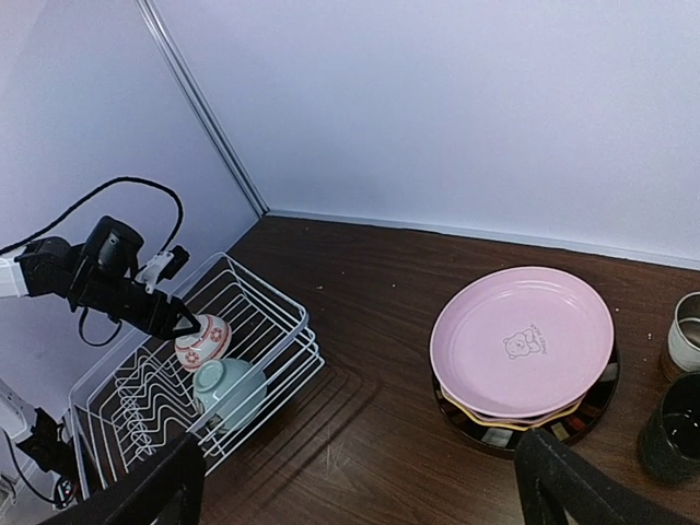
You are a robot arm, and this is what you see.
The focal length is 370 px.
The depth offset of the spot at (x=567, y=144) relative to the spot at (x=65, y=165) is -170 mm.
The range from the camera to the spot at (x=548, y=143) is 444 mm.
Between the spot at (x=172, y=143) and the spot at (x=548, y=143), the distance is 798 mm.
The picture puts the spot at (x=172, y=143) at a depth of 793 mm.
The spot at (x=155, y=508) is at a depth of 64 mm.
